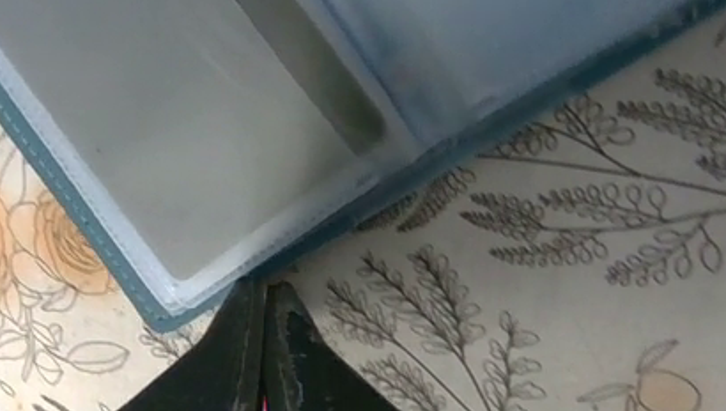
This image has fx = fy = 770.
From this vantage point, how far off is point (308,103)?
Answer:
12.7 centimetres
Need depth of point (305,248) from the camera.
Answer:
14.1 centimetres
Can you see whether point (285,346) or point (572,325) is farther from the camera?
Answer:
point (572,325)
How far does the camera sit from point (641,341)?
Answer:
12.8 centimetres
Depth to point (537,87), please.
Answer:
11.5 centimetres
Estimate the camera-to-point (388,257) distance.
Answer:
13.9 centimetres
